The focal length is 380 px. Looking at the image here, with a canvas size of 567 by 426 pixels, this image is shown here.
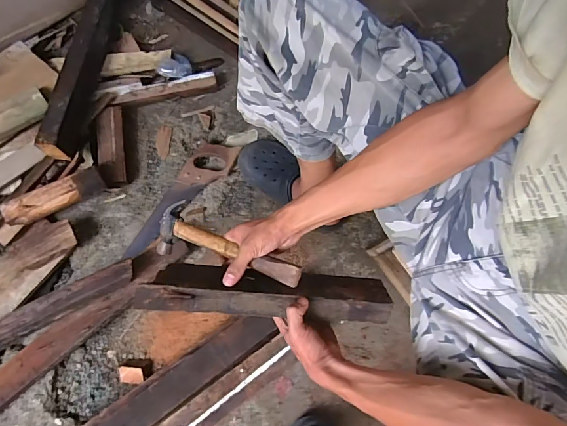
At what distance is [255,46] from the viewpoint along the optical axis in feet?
1.508

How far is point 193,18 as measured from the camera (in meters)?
0.919

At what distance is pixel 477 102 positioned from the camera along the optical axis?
35.8cm

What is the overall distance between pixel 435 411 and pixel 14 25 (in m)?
1.106

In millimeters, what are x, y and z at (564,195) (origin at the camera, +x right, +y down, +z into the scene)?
(227, -14, 309)

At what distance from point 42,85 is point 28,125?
10.6 cm

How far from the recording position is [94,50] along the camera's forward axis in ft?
2.802

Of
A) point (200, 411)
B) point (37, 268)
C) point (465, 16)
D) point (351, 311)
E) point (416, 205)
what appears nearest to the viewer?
point (416, 205)

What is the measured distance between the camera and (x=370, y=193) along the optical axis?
468mm

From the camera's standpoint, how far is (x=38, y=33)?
88.4cm

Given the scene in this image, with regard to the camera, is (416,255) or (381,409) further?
(416,255)

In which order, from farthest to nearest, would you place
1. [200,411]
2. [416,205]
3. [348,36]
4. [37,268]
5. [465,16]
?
[465,16] > [37,268] > [200,411] > [416,205] > [348,36]

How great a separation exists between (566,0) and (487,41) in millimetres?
880

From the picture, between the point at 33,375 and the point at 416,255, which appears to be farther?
the point at 33,375

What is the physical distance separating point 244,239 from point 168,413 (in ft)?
1.327

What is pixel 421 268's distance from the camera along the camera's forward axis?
0.509m

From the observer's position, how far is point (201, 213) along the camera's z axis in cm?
86.0

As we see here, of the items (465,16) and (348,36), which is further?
(465,16)

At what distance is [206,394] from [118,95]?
658 millimetres

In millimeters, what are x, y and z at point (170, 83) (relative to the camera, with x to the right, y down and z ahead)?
(-262, -302, 880)

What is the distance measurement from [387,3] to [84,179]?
2.883 feet

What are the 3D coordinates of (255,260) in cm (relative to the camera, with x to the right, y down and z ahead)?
(-4.0, 6.6, 53.6)

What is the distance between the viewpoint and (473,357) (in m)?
0.434
